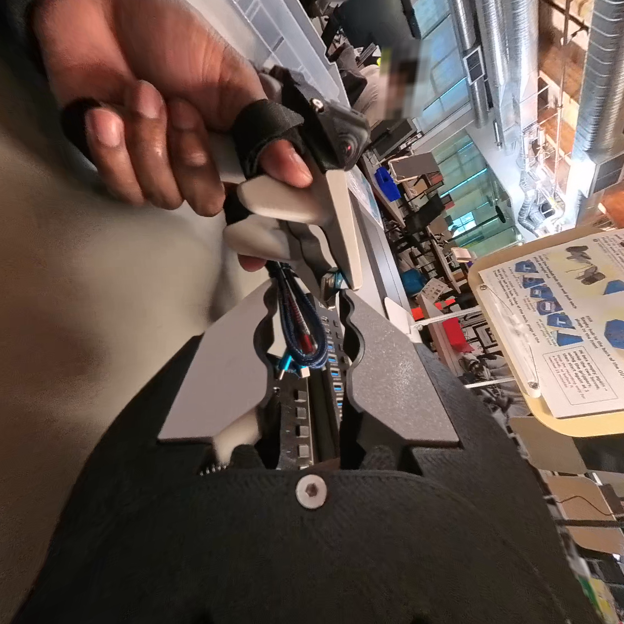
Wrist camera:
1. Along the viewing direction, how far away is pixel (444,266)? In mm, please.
Approximately 4175 mm
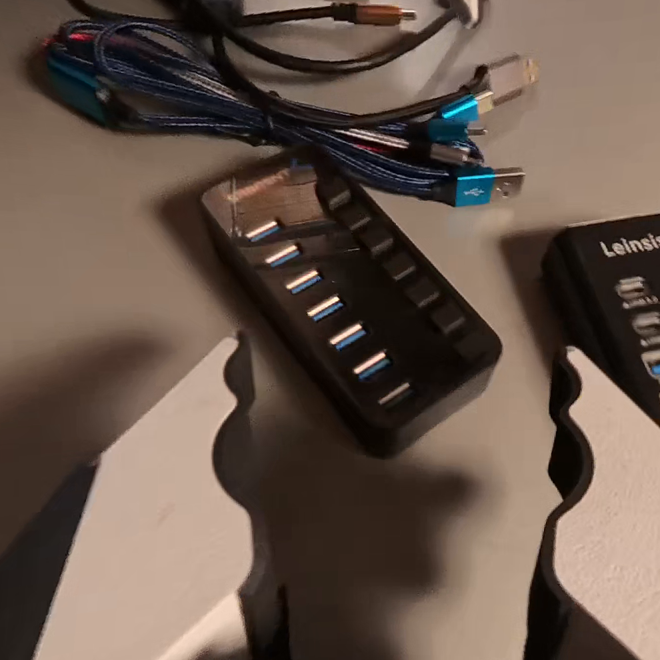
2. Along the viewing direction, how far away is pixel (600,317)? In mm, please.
Approximately 163 mm
